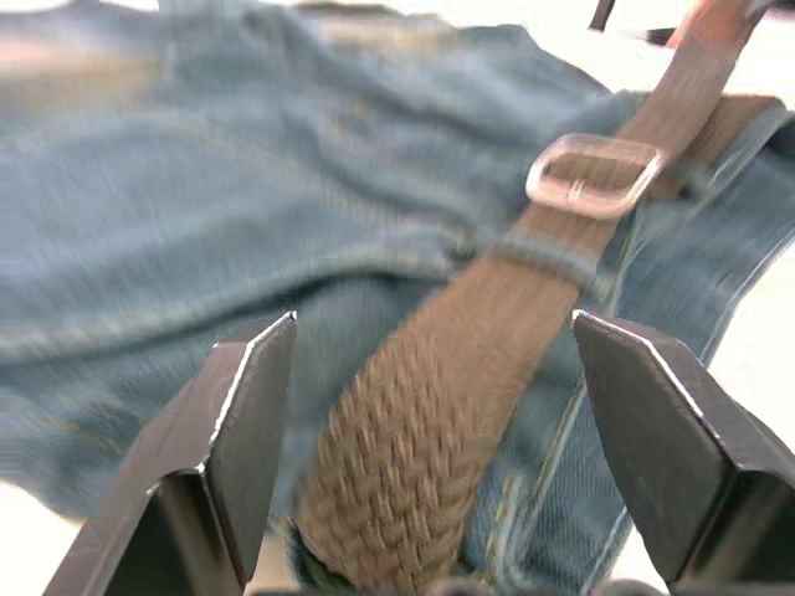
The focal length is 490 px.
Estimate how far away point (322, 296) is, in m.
0.145
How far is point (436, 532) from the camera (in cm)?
9.7
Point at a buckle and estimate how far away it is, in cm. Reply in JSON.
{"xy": [567, 195], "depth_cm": 17.5}
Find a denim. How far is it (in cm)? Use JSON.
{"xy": [316, 162], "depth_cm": 21.7}
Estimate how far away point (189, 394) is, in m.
0.071
